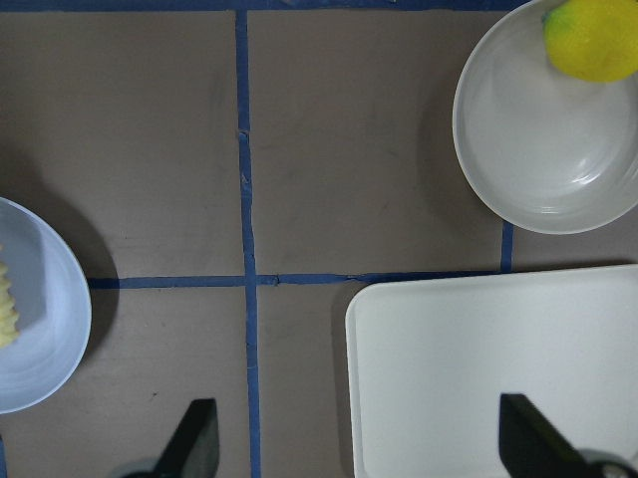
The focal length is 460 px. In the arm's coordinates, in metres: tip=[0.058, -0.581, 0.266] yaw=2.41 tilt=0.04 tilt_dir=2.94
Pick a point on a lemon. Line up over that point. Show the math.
Lemon: pixel (590, 35)
Spot straight below the gripper: (324, 275)
Offset right in the image ≈ 0.204 m
Offset up in the image ≈ 0.189 m
Image right, in the arm's axes = (cos(yaw), sin(yaw)) = (cos(2.41), sin(2.41)) = (-0.744, 0.668)
Image up, in the arm's axes = (-sin(yaw), cos(yaw)) = (-0.668, -0.744)
Move = offset right · image right + offset up · image up = 0.204 · (-0.744, 0.668) + 0.189 · (-0.668, -0.744) = (-0.278, -0.004) m
Goal = tip + move = (0.058, -0.581) + (-0.278, -0.004) = (-0.220, -0.585) m
Distance to move = √((-0.278)² + (-0.004)²) = 0.278 m
Lined up before the move (within 0.02 m)? 0.278 ≥ 0.02, so no
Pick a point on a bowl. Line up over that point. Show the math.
Bowl: pixel (50, 289)
Spot straight below the gripper: (324, 275)
Offset right in the image ≈ -0.248 m
Offset up in the image ≈ -0.004 m
Image right, in the arm's axes = (cos(yaw), sin(yaw)) = (cos(2.41), sin(2.41)) = (-0.744, 0.668)
Image up, in the arm's axes = (-sin(yaw), cos(yaw)) = (-0.668, -0.744)
Move = offset right · image right + offset up · image up = -0.248 · (-0.744, 0.668) + (-0.004) · (-0.668, -0.744) = (0.187, -0.163) m
Goal = tip + move = (0.058, -0.581) + (0.187, -0.163) = (0.245, -0.744) m
Distance to move = √(0.187² + (-0.163)²) = 0.248 m
Lined up before the move (within 0.02 m)? 0.248 ≥ 0.02, so no
